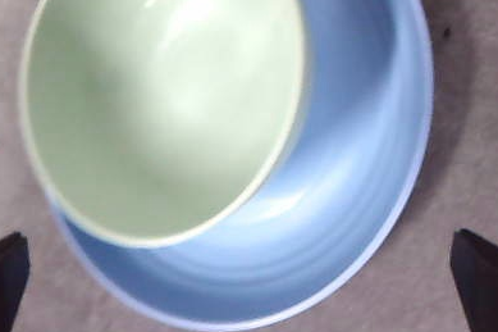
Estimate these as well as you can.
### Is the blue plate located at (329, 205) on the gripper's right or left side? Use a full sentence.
To grasp the blue plate located at (329, 205), the jaws have to slide right.

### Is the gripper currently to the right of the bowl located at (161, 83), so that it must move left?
yes

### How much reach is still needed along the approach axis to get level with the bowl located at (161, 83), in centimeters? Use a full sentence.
The remaining forward travel before the fingers are even with the bowl located at (161, 83) is 17.2 centimeters.

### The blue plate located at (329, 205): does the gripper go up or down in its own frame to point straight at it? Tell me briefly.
Shift down.

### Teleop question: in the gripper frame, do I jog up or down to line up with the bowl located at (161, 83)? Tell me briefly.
You'd move down.

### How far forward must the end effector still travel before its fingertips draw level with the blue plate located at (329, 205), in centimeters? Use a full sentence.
Projected onto the approach axis, the distance from the fingertips to the blue plate located at (329, 205) comes to 11.0 centimeters.

